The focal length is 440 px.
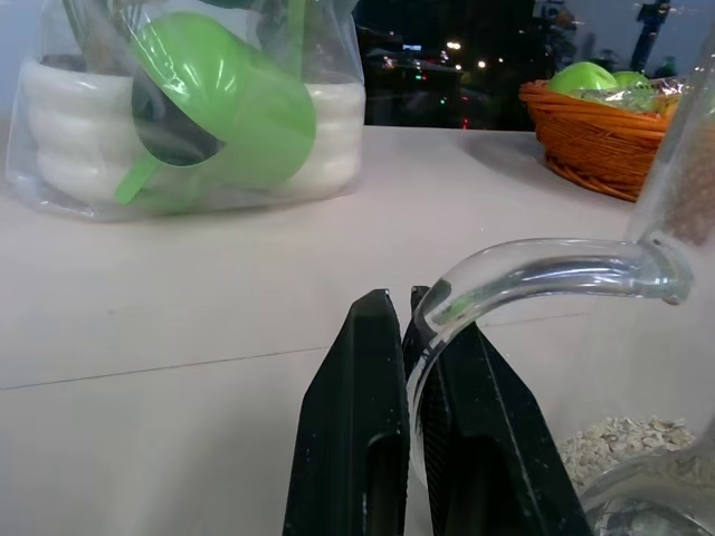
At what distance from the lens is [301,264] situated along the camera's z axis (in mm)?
227

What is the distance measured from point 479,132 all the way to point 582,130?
235 mm

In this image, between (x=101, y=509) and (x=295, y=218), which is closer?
(x=101, y=509)

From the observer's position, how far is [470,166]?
1.392 ft

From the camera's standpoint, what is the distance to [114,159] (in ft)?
0.707

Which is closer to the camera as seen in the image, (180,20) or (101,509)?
(101,509)

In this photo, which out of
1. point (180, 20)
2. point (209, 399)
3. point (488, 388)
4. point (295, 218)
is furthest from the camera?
point (295, 218)

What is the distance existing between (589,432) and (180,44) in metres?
0.209

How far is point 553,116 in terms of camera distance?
385 millimetres

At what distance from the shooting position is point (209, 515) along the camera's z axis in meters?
0.110

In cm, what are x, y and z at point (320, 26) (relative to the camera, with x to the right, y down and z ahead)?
(-2.2, -14.3, 25.2)

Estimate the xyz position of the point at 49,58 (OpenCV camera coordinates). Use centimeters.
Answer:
(-15.2, -10.6, 21.4)

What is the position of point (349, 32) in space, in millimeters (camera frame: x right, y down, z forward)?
(-6, -157, 285)

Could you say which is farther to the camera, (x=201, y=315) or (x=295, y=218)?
(x=295, y=218)

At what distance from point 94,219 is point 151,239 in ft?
0.128

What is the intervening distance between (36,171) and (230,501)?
23.1cm

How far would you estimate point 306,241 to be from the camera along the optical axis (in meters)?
0.249

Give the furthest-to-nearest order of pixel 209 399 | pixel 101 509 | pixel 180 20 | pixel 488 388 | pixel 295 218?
pixel 295 218, pixel 180 20, pixel 209 399, pixel 101 509, pixel 488 388

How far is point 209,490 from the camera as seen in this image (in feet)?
0.380

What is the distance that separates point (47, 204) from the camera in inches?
9.48

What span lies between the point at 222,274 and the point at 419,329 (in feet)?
0.510

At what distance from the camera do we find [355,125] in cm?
29.8

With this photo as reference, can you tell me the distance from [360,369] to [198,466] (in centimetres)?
8.2
